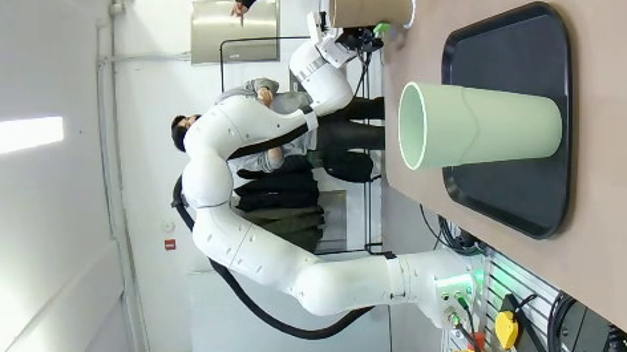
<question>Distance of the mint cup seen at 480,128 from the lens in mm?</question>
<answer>approximately 435 mm</answer>
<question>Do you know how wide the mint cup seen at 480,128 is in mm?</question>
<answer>approximately 74 mm</answer>
